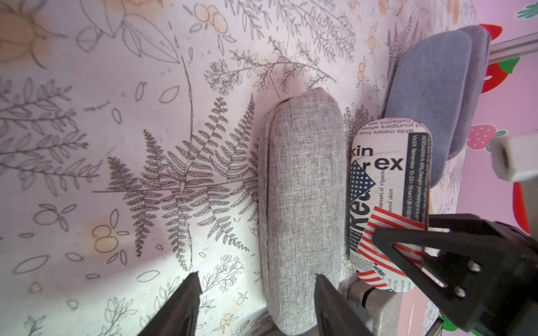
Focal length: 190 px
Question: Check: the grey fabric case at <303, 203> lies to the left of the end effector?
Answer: No.

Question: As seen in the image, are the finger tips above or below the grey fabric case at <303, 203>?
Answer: In the image, the finger tips are below the grey fabric case at <303, 203>.

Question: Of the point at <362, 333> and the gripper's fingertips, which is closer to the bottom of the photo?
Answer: The point at <362, 333> is closer to the bottom edge than the gripper's fingertips.

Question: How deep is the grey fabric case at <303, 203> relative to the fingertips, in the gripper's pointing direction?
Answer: The grey fabric case at <303, 203> is 4 centimetres ahead.

